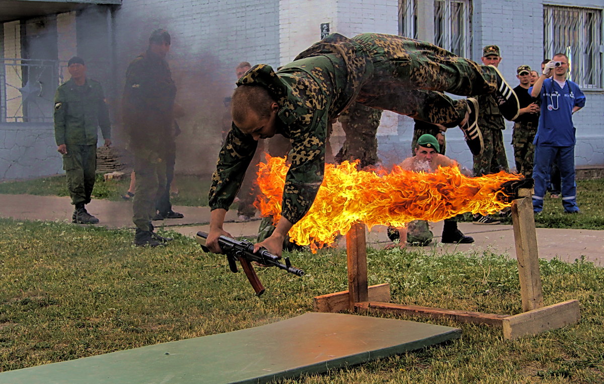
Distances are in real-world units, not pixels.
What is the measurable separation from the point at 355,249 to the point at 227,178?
1435mm

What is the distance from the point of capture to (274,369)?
3787 millimetres

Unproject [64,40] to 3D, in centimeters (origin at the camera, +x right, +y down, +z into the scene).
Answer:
(-232, -148, 686)

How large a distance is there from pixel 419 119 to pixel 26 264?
4458mm

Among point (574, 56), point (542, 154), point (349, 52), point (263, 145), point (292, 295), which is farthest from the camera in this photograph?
point (574, 56)

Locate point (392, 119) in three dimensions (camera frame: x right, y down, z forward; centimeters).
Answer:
(157, -126, 1218)

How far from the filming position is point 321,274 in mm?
6688

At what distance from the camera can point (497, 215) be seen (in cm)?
1011

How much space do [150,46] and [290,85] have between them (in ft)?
8.94

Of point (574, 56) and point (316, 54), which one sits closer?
point (316, 54)

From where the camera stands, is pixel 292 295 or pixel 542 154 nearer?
pixel 292 295

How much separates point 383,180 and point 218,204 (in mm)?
1194

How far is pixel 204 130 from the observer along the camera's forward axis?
23.9 ft

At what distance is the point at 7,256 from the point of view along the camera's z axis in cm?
793

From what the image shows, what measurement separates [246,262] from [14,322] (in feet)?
7.53

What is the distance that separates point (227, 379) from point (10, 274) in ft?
13.7

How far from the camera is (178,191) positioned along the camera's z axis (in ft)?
28.5

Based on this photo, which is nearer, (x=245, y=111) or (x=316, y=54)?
(x=245, y=111)

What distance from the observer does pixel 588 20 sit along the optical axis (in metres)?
17.1

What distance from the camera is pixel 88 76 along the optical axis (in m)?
6.74

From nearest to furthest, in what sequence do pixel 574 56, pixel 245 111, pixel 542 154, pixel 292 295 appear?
pixel 245 111 < pixel 292 295 < pixel 542 154 < pixel 574 56

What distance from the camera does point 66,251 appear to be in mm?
8070

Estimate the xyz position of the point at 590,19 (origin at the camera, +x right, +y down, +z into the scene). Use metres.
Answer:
(7.06, -4.22, 17.17)
